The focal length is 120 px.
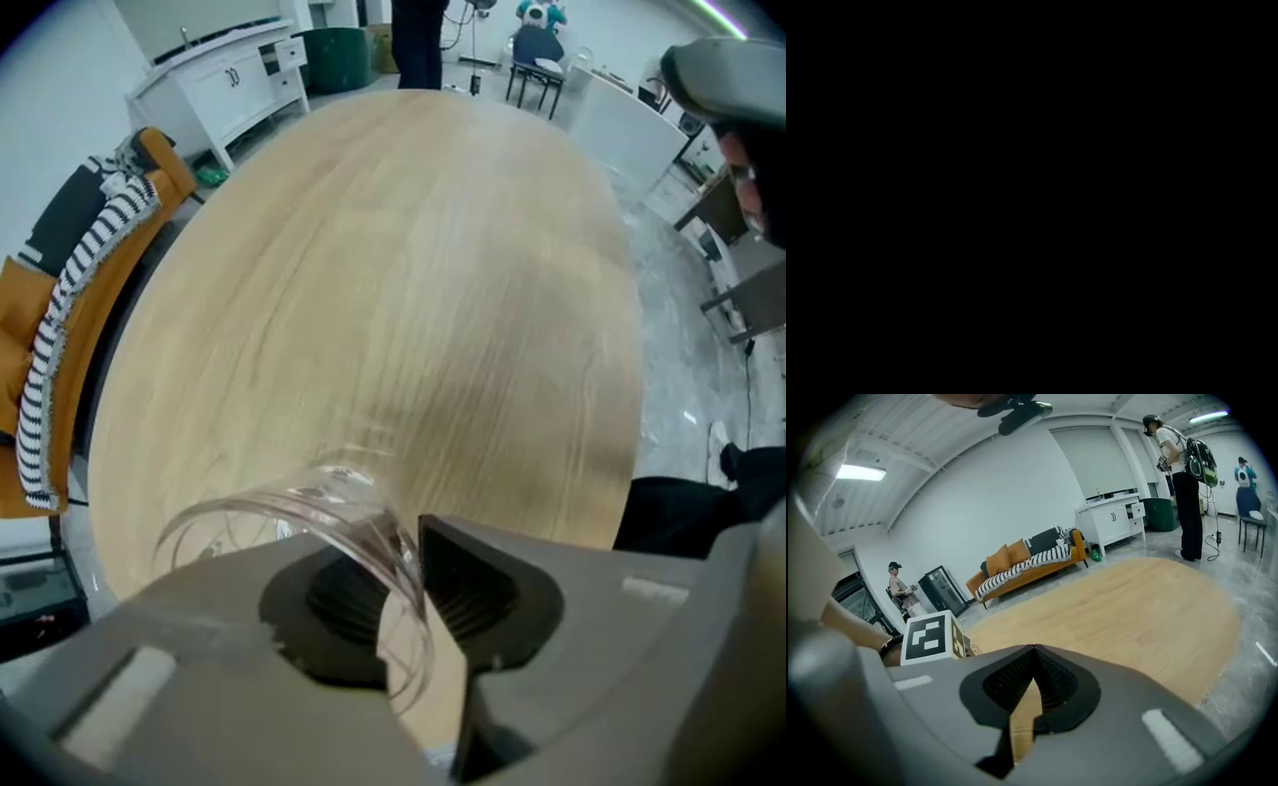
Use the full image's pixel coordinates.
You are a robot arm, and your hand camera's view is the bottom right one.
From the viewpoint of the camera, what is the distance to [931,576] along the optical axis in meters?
1.69

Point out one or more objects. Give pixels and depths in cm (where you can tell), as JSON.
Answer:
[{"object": "table", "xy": [1125, 608], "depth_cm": 24.3}, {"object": "orange sofa", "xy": [1027, 562], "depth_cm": 143.4}, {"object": "white cabinet", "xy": [1113, 520], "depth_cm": 127.2}, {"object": "person", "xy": [1182, 478]}]

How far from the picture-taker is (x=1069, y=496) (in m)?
1.50

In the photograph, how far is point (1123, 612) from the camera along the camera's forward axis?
23.6cm

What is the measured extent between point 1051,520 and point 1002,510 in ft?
2.61

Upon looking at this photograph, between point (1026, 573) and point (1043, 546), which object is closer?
point (1026, 573)

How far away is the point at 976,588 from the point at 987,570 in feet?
1.17

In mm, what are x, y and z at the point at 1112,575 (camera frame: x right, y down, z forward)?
(281, -51, 373)

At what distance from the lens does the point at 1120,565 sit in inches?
15.58

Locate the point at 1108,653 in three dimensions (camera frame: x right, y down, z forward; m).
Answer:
(0.142, 0.125, 0.184)

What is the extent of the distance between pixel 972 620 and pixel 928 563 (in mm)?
1640

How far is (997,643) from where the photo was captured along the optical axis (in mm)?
341

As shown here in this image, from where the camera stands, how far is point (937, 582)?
1.76 metres

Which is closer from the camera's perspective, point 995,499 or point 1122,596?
point 1122,596

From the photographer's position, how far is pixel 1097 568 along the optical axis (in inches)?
52.29

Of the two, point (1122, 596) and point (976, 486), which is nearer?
point (1122, 596)

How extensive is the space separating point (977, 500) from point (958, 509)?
15.41 inches

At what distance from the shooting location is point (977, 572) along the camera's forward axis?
2008 mm
